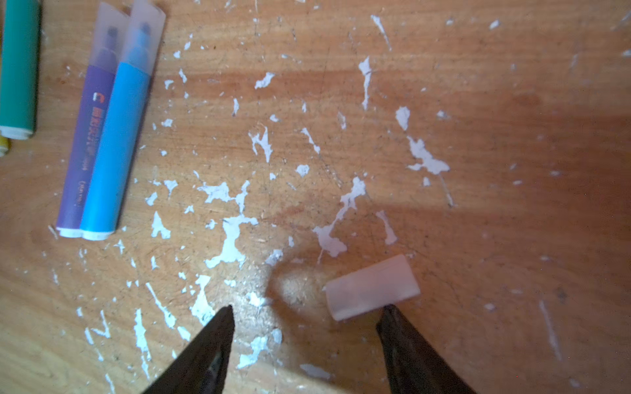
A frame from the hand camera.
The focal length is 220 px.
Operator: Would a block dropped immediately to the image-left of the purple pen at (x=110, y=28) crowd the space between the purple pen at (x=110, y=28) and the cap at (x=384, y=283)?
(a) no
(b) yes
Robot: (a)
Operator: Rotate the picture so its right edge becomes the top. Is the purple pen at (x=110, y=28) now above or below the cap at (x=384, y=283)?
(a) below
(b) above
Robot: (a)
